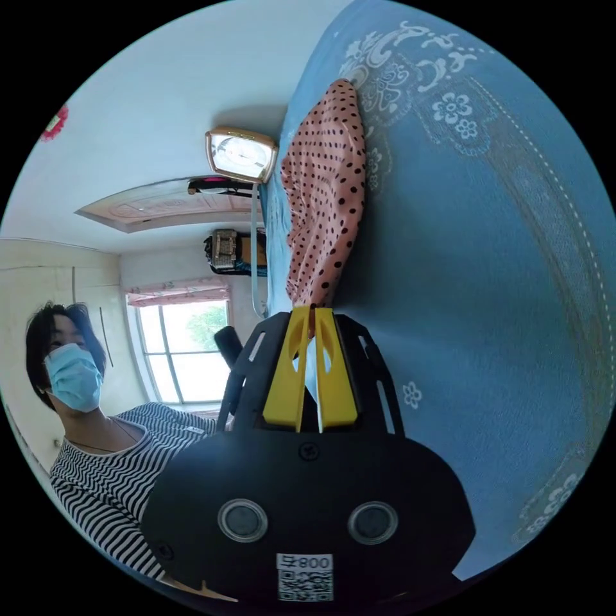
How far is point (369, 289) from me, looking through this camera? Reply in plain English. The depth is 0.205 m.
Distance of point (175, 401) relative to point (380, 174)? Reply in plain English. About 5.573 m, straight-line.
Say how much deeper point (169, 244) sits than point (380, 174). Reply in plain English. 2.420 m.
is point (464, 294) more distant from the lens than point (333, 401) yes
